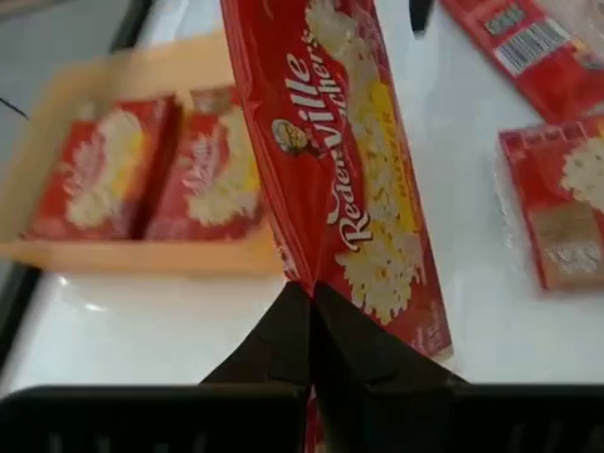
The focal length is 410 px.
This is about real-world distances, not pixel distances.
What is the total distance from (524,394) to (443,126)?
27.7cm

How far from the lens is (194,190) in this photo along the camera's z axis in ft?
1.00

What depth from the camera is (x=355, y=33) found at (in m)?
0.15

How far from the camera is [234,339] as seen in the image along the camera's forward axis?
0.26m

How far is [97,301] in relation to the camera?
31.4 cm

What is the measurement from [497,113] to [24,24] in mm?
3534

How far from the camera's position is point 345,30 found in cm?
14.5

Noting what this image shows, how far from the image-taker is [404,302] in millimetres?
142

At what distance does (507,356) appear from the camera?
0.667 ft

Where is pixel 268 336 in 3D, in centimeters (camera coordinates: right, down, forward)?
(-0.6, 1.9, 7.1)

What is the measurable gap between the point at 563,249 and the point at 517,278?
0.086 feet

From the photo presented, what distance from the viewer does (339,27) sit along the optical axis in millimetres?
142

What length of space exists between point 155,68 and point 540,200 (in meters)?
0.31

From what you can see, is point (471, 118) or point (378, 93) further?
point (471, 118)

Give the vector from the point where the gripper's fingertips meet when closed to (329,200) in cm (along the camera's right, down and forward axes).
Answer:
(0.4, -2.8, 0.7)

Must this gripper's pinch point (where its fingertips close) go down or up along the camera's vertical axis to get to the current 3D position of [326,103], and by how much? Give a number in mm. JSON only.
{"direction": "up", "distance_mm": 58}

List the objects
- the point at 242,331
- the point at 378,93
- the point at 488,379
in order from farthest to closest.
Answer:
the point at 242,331 → the point at 488,379 → the point at 378,93

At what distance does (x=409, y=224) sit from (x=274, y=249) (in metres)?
0.10

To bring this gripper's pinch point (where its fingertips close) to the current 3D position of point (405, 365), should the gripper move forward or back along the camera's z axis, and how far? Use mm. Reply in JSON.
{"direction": "back", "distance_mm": 48}

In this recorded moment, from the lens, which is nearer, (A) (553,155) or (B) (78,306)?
(A) (553,155)

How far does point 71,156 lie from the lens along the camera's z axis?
1.192 ft

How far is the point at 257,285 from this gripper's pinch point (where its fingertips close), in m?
0.17

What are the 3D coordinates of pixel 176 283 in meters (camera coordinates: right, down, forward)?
(-0.094, 0.043, 0.298)

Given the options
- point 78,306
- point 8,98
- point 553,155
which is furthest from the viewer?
point 8,98

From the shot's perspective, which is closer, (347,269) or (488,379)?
(347,269)

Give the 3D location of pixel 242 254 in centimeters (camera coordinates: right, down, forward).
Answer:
(-3.5, 1.6, 23.6)
